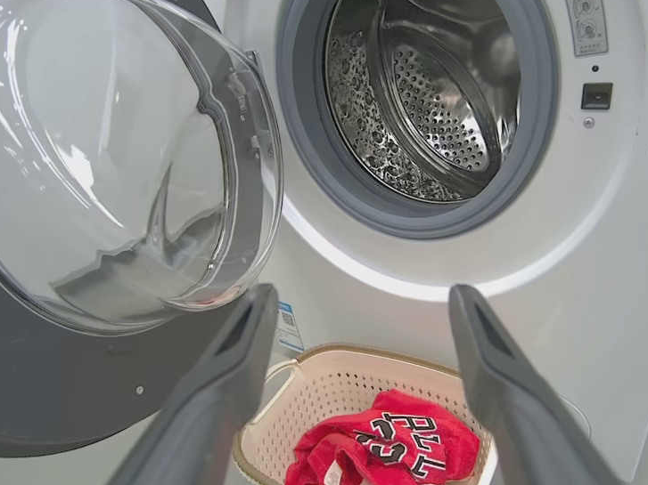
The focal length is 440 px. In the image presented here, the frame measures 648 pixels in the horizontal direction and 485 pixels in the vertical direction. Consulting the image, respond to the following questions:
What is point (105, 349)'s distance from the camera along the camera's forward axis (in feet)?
1.198

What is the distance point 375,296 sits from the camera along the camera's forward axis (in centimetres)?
61.2

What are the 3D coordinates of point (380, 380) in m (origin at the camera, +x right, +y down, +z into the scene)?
(0.080, 0.201, 0.617)

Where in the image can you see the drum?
[434,70]

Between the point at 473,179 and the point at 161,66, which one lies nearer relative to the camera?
the point at 161,66

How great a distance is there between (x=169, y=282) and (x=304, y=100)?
1.048 ft

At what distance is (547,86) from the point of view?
0.389 meters

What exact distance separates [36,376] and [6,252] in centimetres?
9.1

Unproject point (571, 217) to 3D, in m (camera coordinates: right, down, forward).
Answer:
(0.241, -0.025, 0.419)

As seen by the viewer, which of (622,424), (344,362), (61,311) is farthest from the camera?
(344,362)

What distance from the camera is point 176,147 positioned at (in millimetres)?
376

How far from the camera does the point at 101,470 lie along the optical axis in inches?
26.90

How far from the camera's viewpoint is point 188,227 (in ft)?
1.266

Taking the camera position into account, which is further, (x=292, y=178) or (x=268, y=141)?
(x=292, y=178)

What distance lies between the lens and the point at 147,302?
1.165ft

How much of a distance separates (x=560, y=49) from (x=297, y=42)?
0.970ft

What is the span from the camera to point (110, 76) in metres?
0.334

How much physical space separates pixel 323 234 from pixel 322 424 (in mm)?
275
